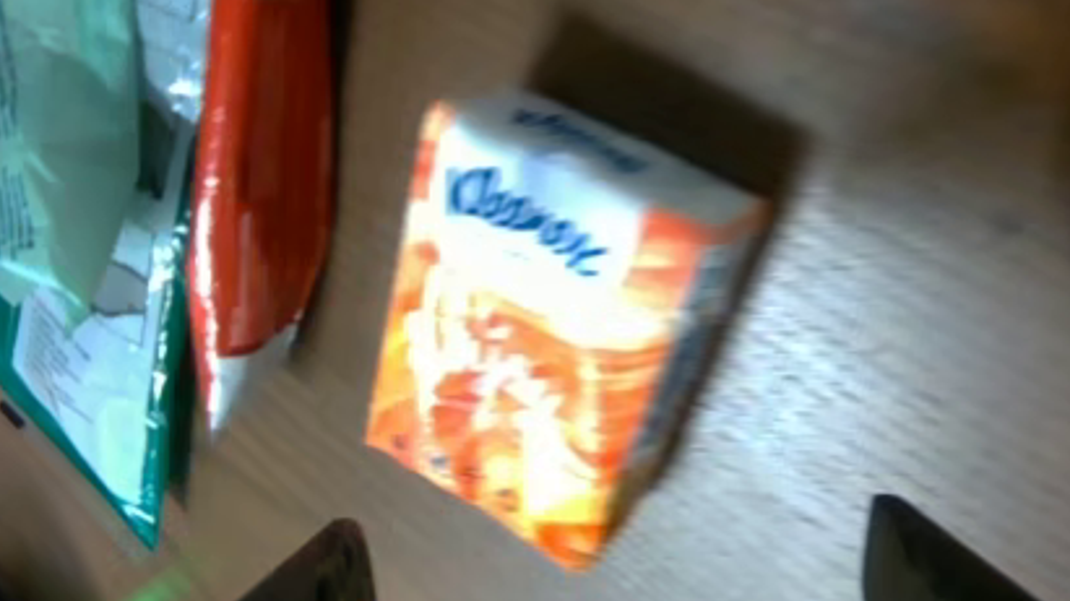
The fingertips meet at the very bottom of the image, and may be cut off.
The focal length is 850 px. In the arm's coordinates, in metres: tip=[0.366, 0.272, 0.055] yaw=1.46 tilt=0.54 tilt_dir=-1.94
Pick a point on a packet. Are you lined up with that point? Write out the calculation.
Packet: at (574, 248)
Where the gripper would land: (785, 377)
Gap right in the image ≈ -0.025 m
Gap up in the image ≈ 0.027 m
Image right, in the arm's axes = (cos(yaw), sin(yaw)) = (cos(1.46), sin(1.46)) = (0.111, 0.994)
Image up, in the arm's axes = (-sin(yaw), cos(yaw)) = (-0.994, 0.111)
Move = gap right × image right + gap up × image up = -0.025 × (0.111, 0.994) + 0.027 × (-0.994, 0.111) = (-0.030, -0.022) m
Goal = tip + move = (0.366, 0.272) + (-0.030, -0.022) = (0.336, 0.250) m
Length of the move = √((-0.030)² + (-0.022)²) = 0.037 m
Lined up (within 0.02 m)? 0.037 ≥ 0.02, so no
